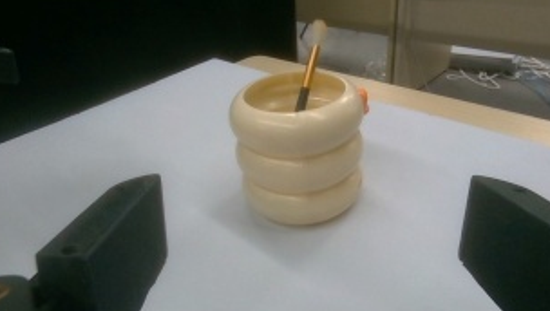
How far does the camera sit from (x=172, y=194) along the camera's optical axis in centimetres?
37.0

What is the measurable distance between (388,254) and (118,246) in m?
0.25

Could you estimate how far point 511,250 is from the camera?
0.271 ft

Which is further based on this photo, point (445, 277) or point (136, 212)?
point (445, 277)

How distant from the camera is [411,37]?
1870mm

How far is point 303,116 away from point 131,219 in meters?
0.20

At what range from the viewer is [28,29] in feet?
3.23

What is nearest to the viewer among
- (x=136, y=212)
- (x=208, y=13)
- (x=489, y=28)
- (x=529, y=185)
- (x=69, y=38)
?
(x=136, y=212)

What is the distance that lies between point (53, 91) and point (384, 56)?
81.08 inches

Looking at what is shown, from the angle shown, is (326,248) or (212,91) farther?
(212,91)

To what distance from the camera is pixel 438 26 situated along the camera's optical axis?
175.7 cm

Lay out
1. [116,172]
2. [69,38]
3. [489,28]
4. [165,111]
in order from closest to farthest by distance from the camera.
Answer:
[116,172], [165,111], [69,38], [489,28]

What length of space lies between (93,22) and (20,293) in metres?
1.20

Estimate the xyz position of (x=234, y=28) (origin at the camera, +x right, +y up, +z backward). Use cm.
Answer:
(-15.1, 47.3, -147.6)

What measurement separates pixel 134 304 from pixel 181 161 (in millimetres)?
347

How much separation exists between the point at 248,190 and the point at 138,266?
0.24 m

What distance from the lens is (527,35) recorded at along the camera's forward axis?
5.054 ft

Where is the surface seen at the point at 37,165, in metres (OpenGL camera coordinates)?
(-0.264, -0.011, -0.435)

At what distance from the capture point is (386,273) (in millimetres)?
270

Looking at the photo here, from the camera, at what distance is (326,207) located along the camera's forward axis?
30.4cm

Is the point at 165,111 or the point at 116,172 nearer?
the point at 116,172

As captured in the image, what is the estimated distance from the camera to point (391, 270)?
0.895ft

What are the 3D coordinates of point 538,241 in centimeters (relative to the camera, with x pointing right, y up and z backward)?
(5.1, -1.7, -7.6)
